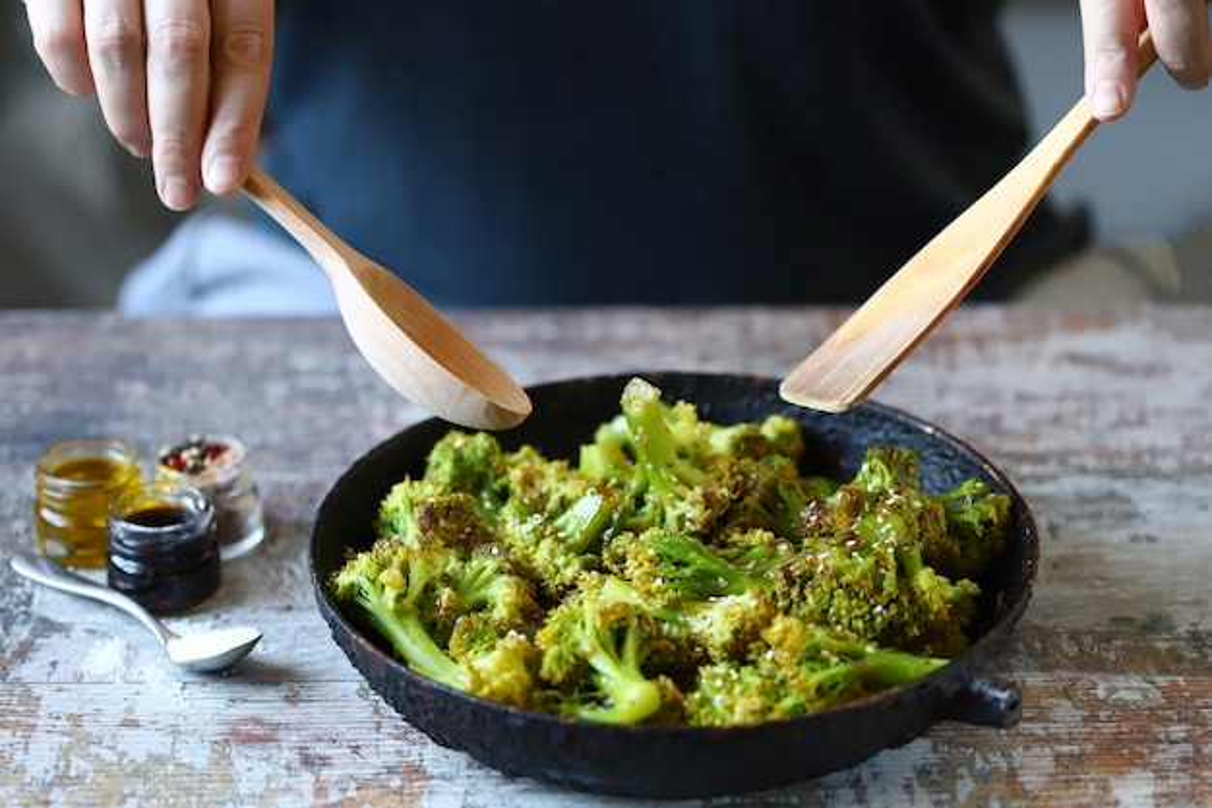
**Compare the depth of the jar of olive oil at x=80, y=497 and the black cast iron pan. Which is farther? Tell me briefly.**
The jar of olive oil is deeper.

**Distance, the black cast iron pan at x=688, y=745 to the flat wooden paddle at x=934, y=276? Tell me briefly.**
My estimate is 8.2 in.

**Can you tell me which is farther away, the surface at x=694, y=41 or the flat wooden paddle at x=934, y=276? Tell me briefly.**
I think the surface at x=694, y=41.

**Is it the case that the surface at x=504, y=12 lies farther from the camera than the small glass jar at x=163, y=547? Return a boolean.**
true

